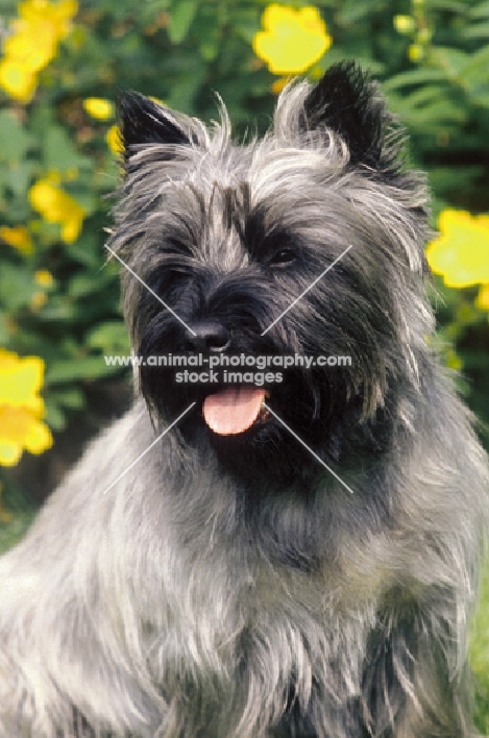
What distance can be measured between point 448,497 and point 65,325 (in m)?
2.08

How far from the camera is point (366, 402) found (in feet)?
7.82

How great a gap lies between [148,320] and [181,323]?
6.8 inches

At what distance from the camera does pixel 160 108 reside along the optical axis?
2591mm

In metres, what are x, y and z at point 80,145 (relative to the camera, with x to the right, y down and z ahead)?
(-0.56, -0.77, 4.25)

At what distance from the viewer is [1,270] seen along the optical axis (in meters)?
4.13

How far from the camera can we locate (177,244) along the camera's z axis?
2401 mm

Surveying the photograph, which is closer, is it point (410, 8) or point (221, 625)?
point (221, 625)

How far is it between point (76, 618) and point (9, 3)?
88.4 inches

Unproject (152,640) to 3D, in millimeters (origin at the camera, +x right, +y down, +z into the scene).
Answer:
(-198, 586, 2675)

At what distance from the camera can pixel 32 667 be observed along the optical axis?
289 cm

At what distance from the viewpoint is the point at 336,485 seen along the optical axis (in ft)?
8.15

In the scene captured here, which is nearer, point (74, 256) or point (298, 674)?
point (298, 674)

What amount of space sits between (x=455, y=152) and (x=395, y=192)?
192 centimetres

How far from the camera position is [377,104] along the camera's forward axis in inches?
94.8

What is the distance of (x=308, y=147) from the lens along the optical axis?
8.21 feet

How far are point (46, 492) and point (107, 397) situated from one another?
18.3 inches

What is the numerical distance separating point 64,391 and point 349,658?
1918 millimetres

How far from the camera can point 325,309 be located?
7.59 feet

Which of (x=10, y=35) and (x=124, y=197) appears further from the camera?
(x=10, y=35)

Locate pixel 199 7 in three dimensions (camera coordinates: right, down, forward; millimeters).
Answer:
(-135, -1085, 3725)
